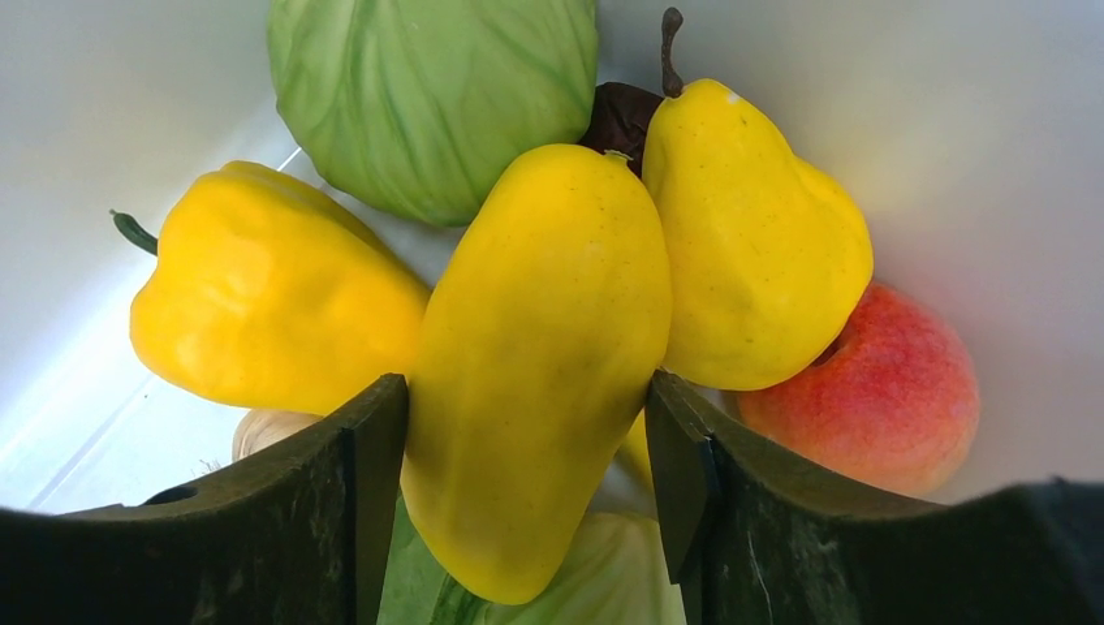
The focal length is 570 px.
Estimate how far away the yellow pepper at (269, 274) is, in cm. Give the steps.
Real size: about 6.8 cm
Endpoints: (256, 406), (280, 172)
Size in pixels = sqrt((280 - 256)^2 + (406 - 172)^2) = 235 px
Depth = focal length * real size / size in pixels = 570 * 6.8 / 235 = 16.5 cm
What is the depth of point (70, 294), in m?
0.19
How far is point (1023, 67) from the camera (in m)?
0.10
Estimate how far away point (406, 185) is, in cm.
15.7
